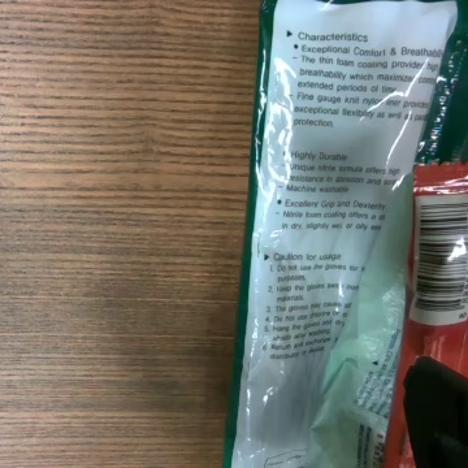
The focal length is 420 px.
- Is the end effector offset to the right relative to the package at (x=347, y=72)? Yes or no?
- No
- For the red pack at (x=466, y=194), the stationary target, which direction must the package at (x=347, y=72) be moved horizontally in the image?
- Right
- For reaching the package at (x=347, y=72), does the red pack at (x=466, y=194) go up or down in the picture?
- Up
